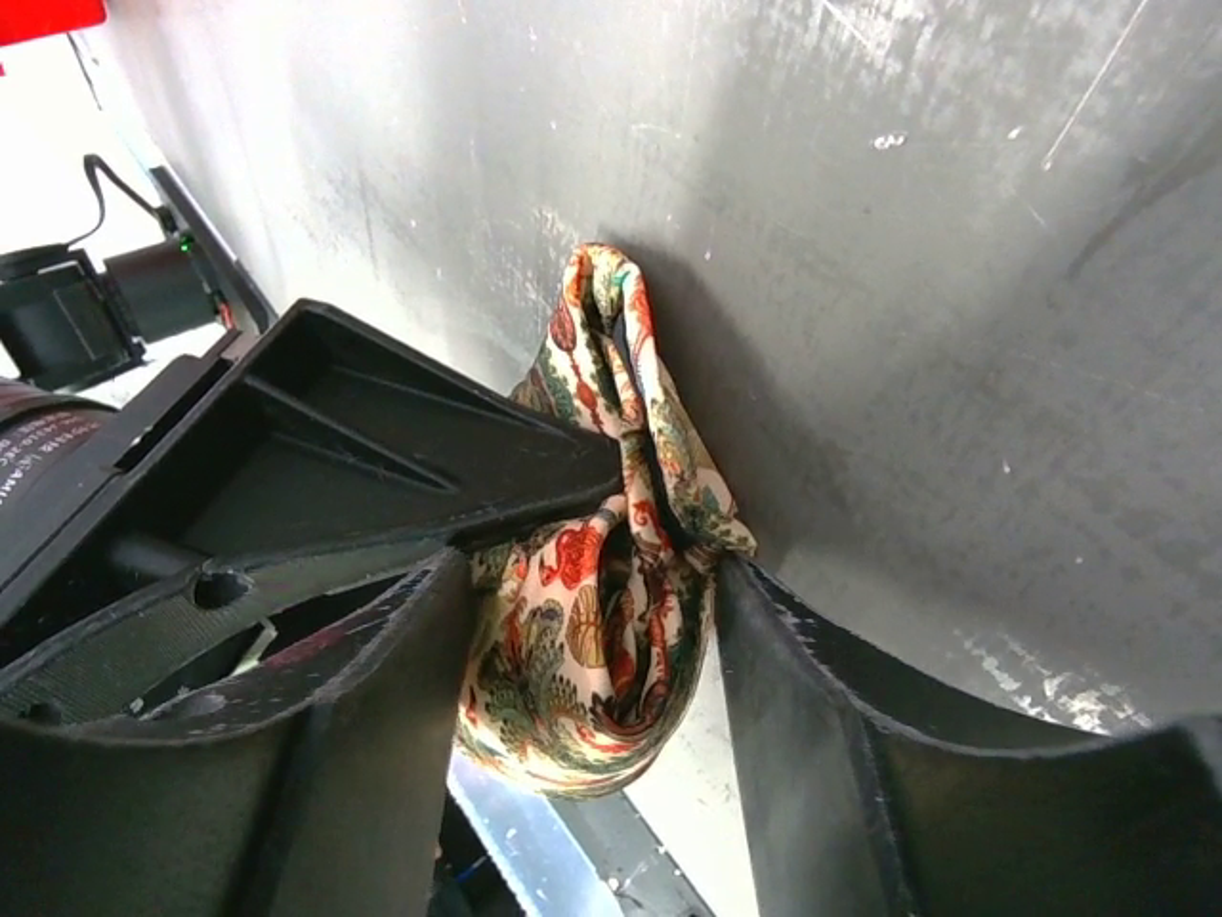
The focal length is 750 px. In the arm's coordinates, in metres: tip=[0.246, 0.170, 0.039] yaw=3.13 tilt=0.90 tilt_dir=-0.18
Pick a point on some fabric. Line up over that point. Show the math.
Fabric: at (596, 616)
Going straight down, the gripper lands at: (592, 566)
Offset right in the picture ≈ 0.014 m
Offset up in the picture ≈ 0.006 m, ignoring height (the point only appears below the landing spot because of the viewpoint)
Picture right, in the arm's axes = (cos(yaw), sin(yaw)) = (cos(3.13), sin(3.13)) = (-1.000, 0.012)
Picture up, in the arm's axes = (-sin(yaw), cos(yaw)) = (-0.012, -1.000)
Move = offset right × picture right + offset up × picture up = 0.014 × (-1.000, 0.012) + 0.006 × (-0.012, -1.000) = (-0.014, -0.006) m
Goal = tip + move = (0.246, 0.170) + (-0.014, -0.006) = (0.232, 0.164) m
Length of the move = √((-0.014)² + (-0.006)²) = 0.015 m
Lined up before moving (within 0.02 m)? 0.015 < 0.02, so yes
